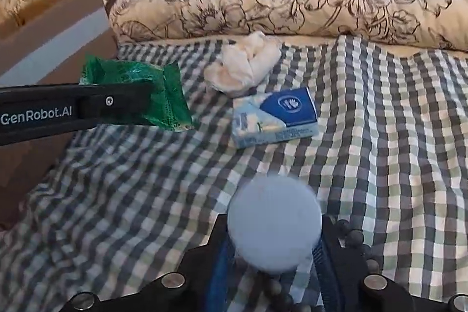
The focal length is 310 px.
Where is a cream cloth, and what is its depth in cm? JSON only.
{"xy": [242, 61], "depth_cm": 29.4}
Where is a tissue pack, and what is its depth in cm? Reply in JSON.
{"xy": [274, 115], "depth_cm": 24.9}
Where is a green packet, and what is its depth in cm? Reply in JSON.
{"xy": [161, 101], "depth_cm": 18.0}
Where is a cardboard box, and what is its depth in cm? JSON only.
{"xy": [43, 51], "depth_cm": 22.9}
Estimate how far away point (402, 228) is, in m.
0.187
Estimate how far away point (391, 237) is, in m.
0.184
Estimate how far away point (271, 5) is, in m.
0.375
